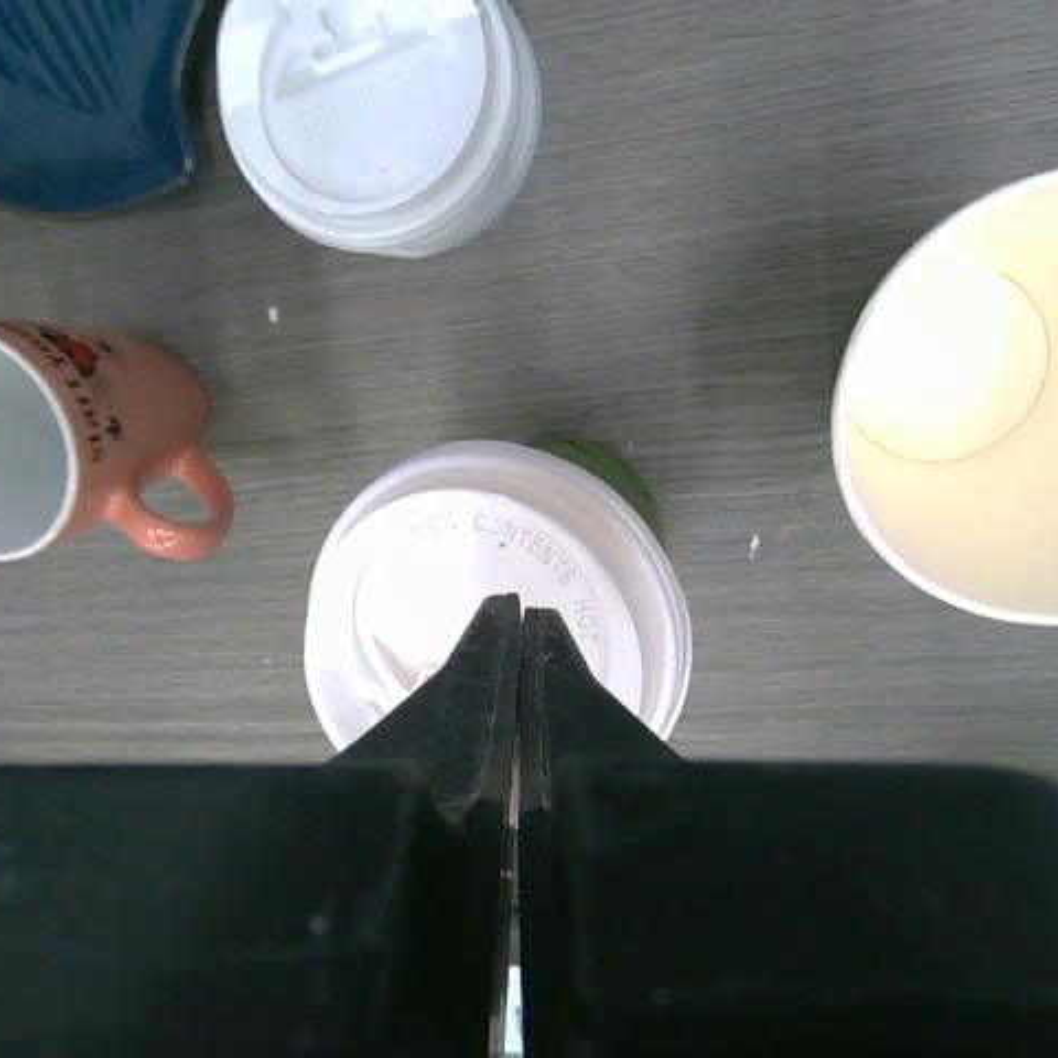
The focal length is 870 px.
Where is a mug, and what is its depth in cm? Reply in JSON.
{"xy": [12, 435], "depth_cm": 28.3}
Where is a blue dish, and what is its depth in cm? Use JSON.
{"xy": [45, 104], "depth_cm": 27.5}
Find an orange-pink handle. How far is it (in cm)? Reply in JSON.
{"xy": [168, 538], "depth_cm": 25.6}
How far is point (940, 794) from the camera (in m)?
0.034
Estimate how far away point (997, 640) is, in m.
0.287
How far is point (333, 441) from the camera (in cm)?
31.3
